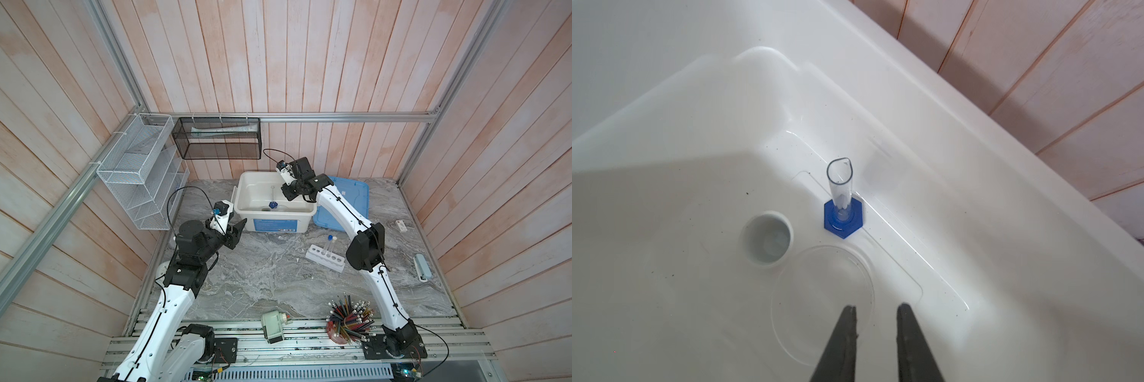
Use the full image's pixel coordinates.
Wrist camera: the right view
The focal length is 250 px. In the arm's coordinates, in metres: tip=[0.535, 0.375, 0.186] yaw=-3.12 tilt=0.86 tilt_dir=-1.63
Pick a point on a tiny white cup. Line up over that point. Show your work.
Tiny white cup: pixel (765, 240)
Spot straight below the gripper: (857, 298)
Offset right in the picture ≈ -0.082 m
Offset up in the picture ≈ 0.046 m
Picture right, in the arm's axes = (cos(yaw), sin(yaw)) = (cos(-3.12), sin(-3.12)) = (-1.000, -0.022)
Picture up, in the arm's axes = (-sin(yaw), cos(yaw)) = (0.022, -1.000)
Move = offset right · picture right + offset up · picture up = -0.082 · (-1.000, -0.022) + 0.046 · (0.022, -1.000) = (0.083, -0.044) m
New position = tip + move = (0.535, 0.375) + (0.083, -0.044) = (0.618, 0.331) m
Length of the move = √(0.083² + (-0.044)²) = 0.094 m
Lined up before moving (within 0.02 m)? 0.094 ≥ 0.02, so no
